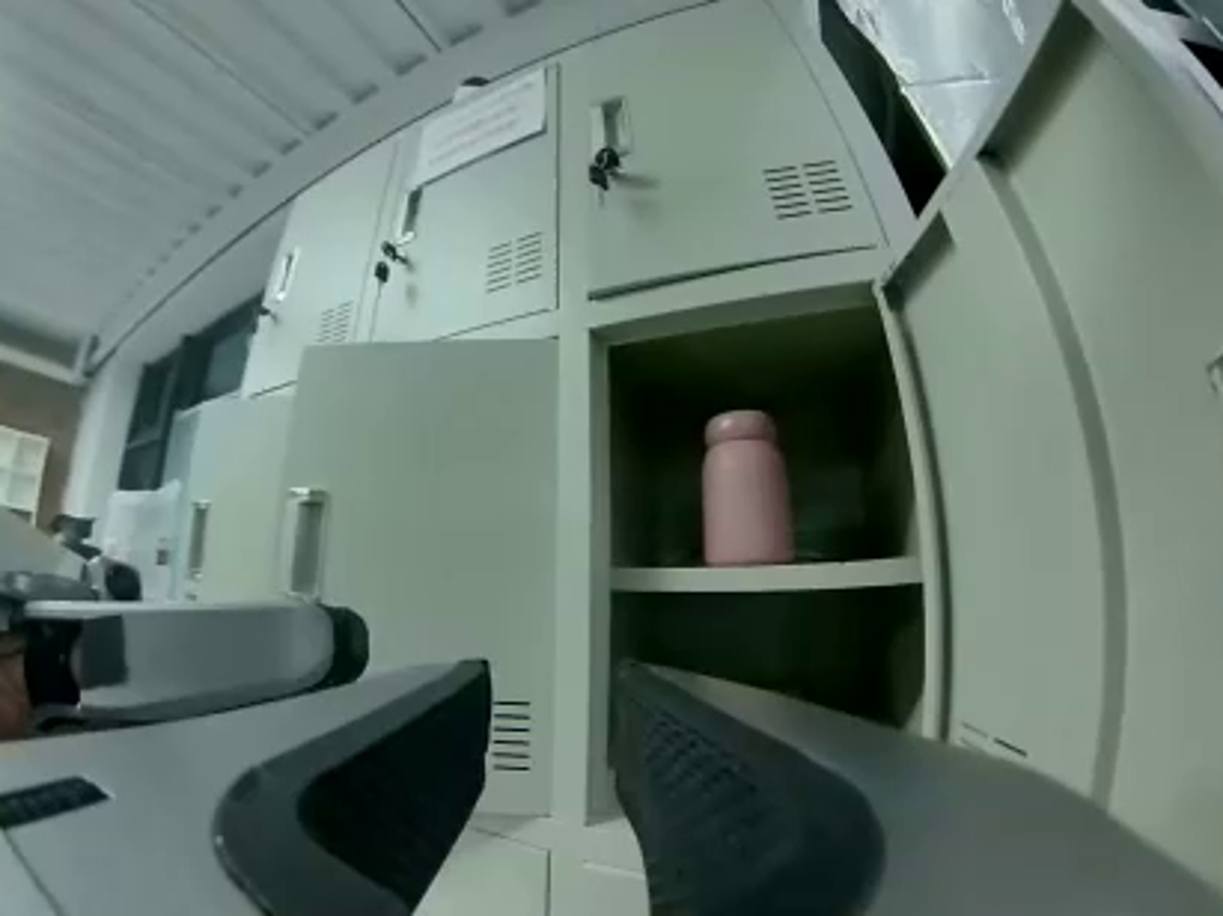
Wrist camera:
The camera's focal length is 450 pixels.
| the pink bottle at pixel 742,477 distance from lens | 36.3 centimetres |
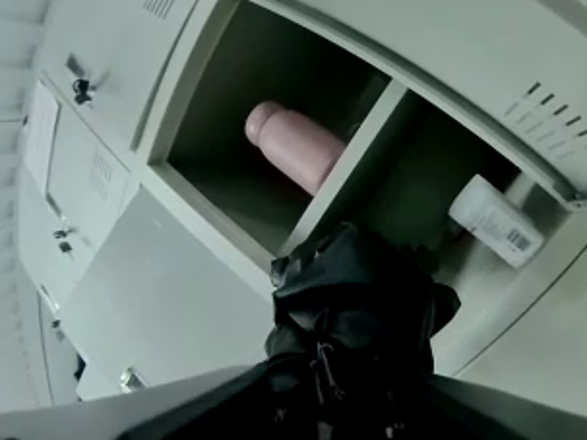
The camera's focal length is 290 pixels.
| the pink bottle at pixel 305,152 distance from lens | 33.6 centimetres |
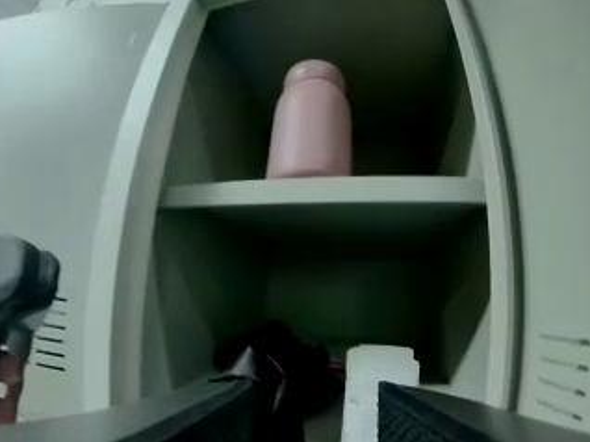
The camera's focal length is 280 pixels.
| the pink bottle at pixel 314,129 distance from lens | 22.8 centimetres |
